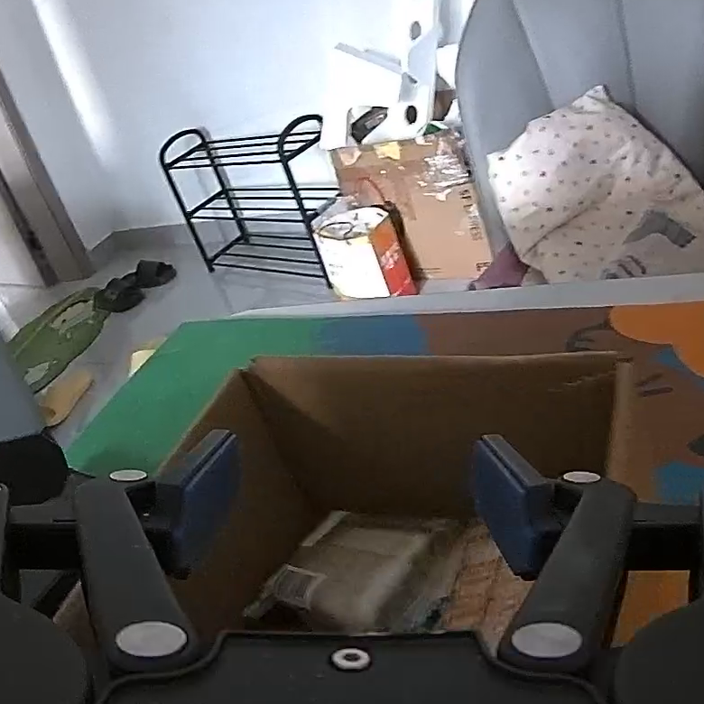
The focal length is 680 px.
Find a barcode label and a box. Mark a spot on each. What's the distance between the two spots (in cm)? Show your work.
Barcode label: pixel (293, 587), depth ~ 23.8 cm
Box: pixel (419, 179), depth ~ 172.9 cm
Gap in the image plane ~ 43.4 cm
Depth gap = 172.9 - 23.8 = 149.1 cm
Distance = sqrt(gap in the image plane**2 + depth gap**2) = sqrt(43.4**2 + 149.1**2) = 155.3 cm
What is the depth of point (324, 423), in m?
0.27
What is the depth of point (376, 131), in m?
1.85
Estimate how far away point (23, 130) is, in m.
2.54
